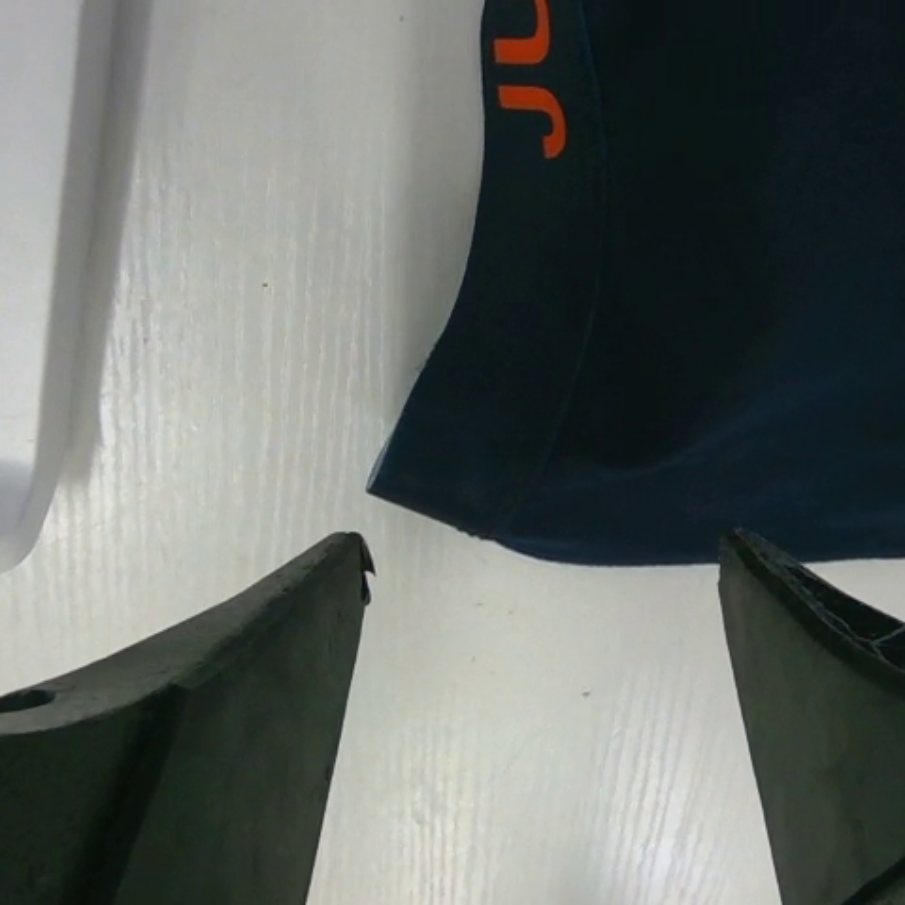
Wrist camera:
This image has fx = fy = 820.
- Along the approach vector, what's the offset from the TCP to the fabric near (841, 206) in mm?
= 47
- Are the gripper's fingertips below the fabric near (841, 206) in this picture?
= yes
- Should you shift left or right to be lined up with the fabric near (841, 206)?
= right
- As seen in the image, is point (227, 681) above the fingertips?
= no
